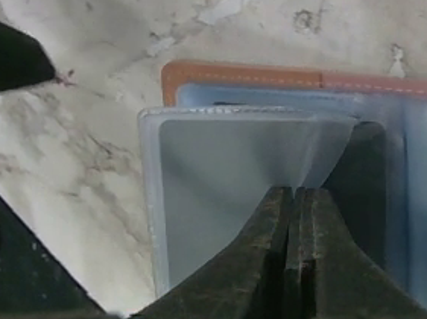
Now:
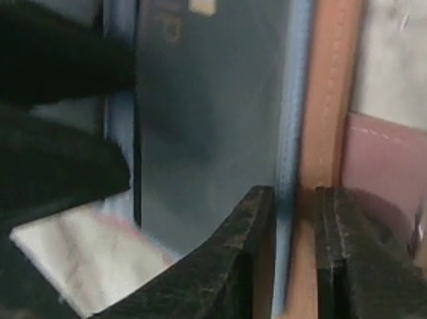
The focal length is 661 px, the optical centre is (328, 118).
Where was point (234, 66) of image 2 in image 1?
out of view
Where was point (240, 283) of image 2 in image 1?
on the gripper
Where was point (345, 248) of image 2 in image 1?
on the gripper
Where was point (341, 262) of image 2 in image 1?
on the gripper
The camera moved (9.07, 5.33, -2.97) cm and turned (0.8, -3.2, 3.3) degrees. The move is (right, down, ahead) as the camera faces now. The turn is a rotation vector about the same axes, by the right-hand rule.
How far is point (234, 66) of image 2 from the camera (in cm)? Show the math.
In image 1: out of view, so can't triangulate
Estimated depth ≈ 15.9 cm
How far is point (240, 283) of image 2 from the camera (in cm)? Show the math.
In image 1: it moves with the camera, so can't triangulate
Estimated depth ≈ 9.4 cm
